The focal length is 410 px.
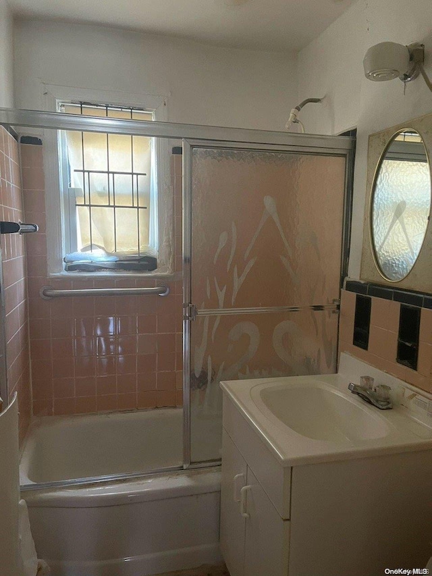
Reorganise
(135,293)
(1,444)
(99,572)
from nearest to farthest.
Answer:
1. (1,444)
2. (99,572)
3. (135,293)

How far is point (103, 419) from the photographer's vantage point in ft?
7.98

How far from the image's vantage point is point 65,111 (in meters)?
2.30

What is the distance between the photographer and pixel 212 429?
73.9 inches

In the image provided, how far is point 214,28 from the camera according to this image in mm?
2170

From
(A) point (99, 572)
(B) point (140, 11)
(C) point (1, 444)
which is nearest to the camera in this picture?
(C) point (1, 444)

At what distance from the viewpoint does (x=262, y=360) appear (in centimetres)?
191

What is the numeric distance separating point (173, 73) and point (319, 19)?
0.83 m

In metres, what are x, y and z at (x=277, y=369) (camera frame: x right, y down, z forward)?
(0.29, 0.38, 1.93)

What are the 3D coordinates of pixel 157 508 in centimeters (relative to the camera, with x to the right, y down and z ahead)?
(-24, 92, 172)

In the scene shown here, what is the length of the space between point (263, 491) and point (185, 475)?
2.00 ft

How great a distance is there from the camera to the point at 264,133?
68.7 inches

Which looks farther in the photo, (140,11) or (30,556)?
(140,11)

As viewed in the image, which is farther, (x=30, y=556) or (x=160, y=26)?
(x=160, y=26)

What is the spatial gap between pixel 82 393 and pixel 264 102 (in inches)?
81.9

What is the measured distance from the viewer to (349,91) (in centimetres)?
199

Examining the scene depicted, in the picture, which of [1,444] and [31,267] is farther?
[31,267]

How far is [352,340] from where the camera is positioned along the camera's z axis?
1.81m

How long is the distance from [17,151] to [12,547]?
1827mm

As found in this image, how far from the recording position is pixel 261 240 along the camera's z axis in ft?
5.95

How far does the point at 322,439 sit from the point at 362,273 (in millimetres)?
699

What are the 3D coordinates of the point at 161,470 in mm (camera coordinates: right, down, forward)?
(-241, 807, 1821)

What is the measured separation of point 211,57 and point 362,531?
7.93 feet
